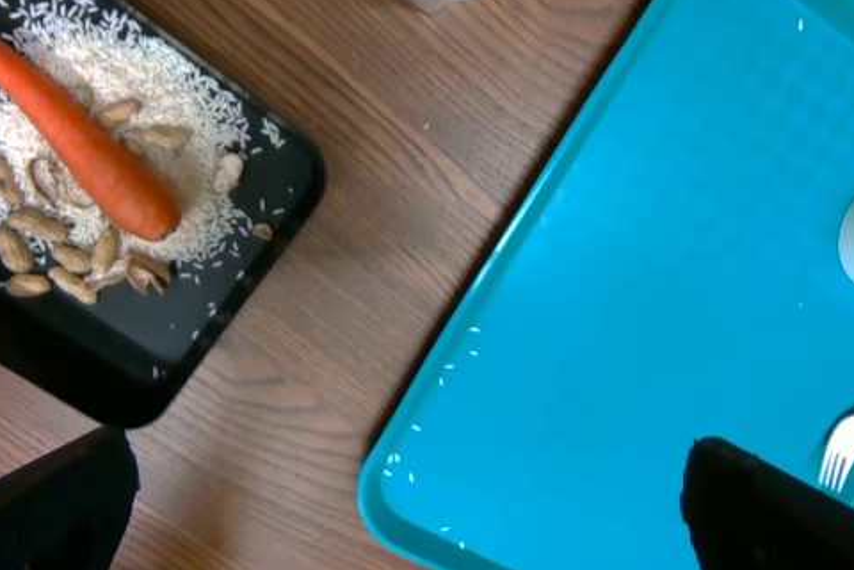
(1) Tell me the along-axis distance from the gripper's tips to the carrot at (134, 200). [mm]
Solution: 191
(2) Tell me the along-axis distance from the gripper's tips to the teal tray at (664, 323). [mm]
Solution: 228
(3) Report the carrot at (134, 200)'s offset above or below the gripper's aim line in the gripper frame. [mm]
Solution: down 27
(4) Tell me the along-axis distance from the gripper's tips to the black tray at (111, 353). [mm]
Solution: 199
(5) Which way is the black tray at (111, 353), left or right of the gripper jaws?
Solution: left
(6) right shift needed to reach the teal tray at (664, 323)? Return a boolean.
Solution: true
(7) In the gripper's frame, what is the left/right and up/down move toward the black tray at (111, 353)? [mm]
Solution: left 172 / down 123
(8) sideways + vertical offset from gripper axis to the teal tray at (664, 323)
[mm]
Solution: right 155 / down 121
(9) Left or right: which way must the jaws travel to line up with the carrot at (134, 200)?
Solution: left
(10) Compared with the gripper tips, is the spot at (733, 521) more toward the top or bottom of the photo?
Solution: bottom
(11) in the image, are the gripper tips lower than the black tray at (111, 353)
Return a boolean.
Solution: true
